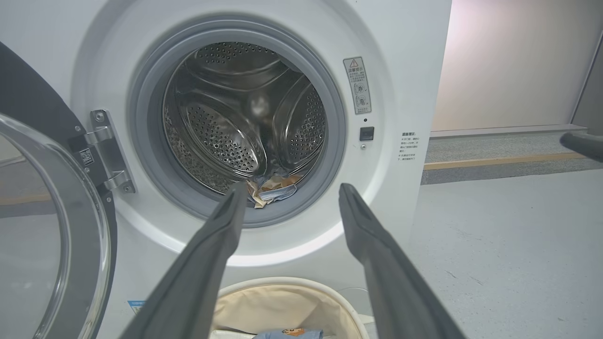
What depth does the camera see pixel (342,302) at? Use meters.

0.403 m.

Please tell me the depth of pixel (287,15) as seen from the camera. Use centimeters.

Roughly 29.7 cm.

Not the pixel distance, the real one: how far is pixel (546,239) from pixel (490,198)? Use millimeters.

Roughly 278 mm.

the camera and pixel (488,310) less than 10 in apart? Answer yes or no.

no

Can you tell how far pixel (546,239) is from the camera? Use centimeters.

About 78.7 cm.

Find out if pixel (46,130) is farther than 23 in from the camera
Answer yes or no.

no

